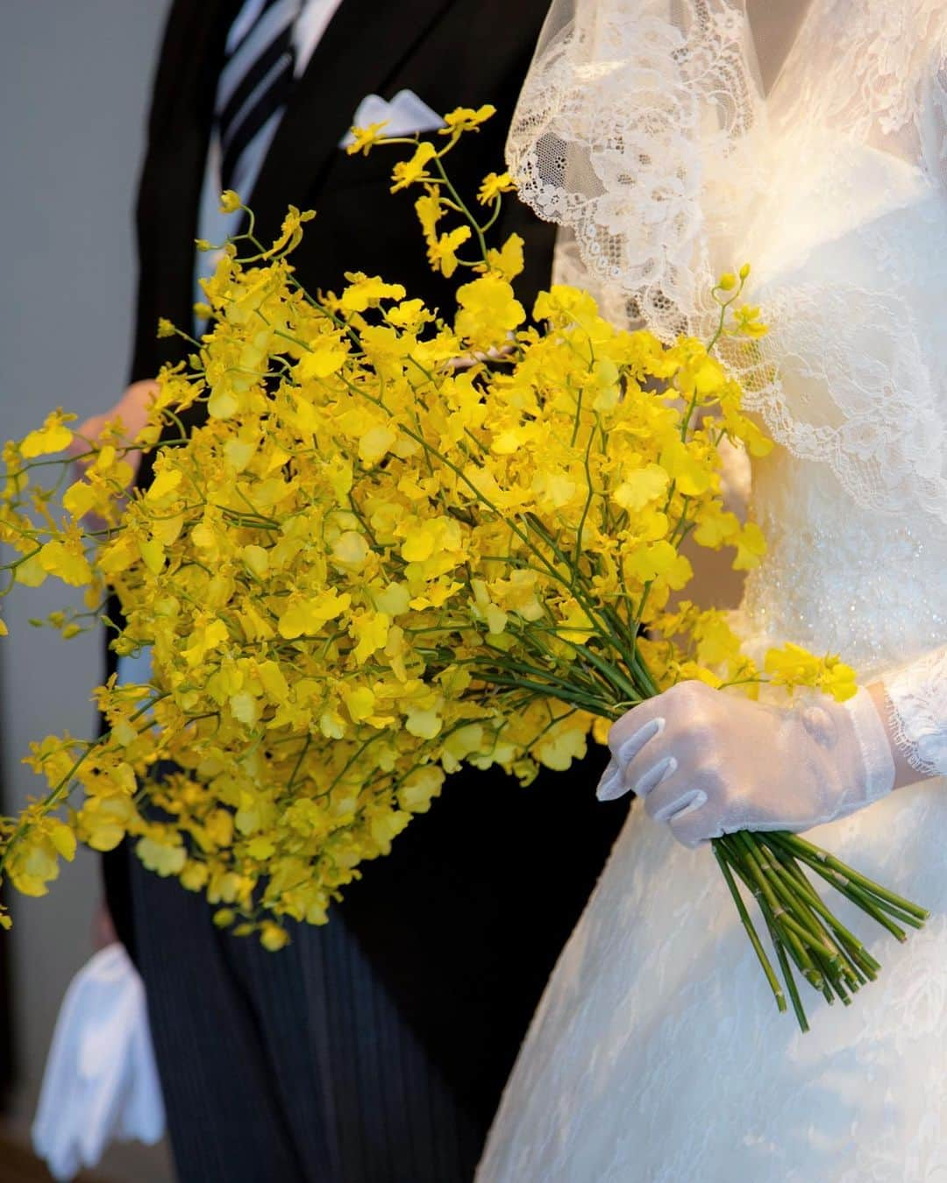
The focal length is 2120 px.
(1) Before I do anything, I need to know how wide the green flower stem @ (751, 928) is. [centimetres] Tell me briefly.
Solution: That'd be about 0.4 cm.
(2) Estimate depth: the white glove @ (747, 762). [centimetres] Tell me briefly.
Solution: Depth: 112.4 cm.
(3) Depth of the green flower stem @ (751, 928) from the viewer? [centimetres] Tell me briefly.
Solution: Roughly 113.5 cm.
